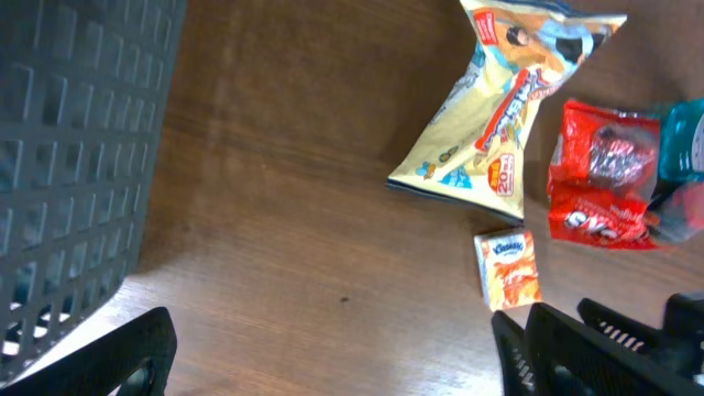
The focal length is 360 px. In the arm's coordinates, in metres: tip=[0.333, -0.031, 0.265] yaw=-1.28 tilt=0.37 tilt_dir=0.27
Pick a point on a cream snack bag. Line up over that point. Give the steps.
Cream snack bag: pixel (539, 37)
Going straight down, the gripper lands at: (350, 209)
Error right in the picture ≈ 0.144 m
Error up in the picture ≈ 0.143 m
Picture right, in the arm's axes = (cos(yaw), sin(yaw)) = (cos(-1.28), sin(-1.28)) = (0.287, -0.958)
Picture up, in the arm's axes = (-sin(yaw), cos(yaw)) = (0.958, 0.287)
Move = error right · picture right + error up · picture up = 0.144 · (0.287, -0.958) + 0.143 · (0.958, 0.287) = (0.178, -0.097) m
Target = tip + move = (0.333, -0.031) + (0.178, -0.097) = (0.511, -0.128) m
Length of the move = √(0.178² + (-0.097)²) = 0.203 m
Lined up before moving (within 0.02 m)? 0.203 ≥ 0.02, so no
